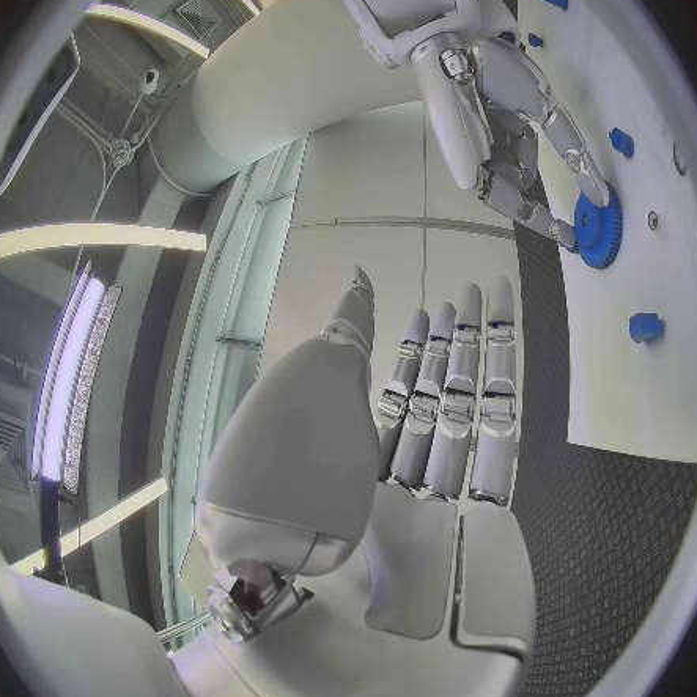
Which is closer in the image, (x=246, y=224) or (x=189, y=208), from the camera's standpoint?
(x=189, y=208)

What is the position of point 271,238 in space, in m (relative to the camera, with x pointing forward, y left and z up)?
(2.111, 0.826, 0.954)

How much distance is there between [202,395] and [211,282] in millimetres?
886

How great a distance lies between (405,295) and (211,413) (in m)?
1.986

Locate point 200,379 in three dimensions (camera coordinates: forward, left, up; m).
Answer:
(1.755, 1.416, -0.234)

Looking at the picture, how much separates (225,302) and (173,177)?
1.130 meters

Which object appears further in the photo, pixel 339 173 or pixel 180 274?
pixel 180 274

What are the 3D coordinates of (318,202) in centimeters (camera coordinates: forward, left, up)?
(126.8, 19.2, 76.3)

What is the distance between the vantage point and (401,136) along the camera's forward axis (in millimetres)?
1132

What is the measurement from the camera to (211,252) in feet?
5.471

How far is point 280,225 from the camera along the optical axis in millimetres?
2083

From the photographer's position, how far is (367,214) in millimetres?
1131

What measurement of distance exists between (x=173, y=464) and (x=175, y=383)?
2.096 ft

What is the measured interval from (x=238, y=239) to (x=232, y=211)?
0.279 meters

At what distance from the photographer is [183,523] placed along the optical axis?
57.50 inches

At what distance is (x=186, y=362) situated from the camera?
155.0cm

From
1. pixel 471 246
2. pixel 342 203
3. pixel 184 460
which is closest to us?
pixel 471 246

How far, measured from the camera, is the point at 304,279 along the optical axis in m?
1.213

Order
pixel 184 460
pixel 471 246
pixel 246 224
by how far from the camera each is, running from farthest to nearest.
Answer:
pixel 246 224, pixel 184 460, pixel 471 246

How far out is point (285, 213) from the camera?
2.054m

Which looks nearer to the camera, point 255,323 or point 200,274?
point 200,274

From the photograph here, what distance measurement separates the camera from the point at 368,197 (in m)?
1.145

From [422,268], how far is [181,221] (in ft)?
7.227
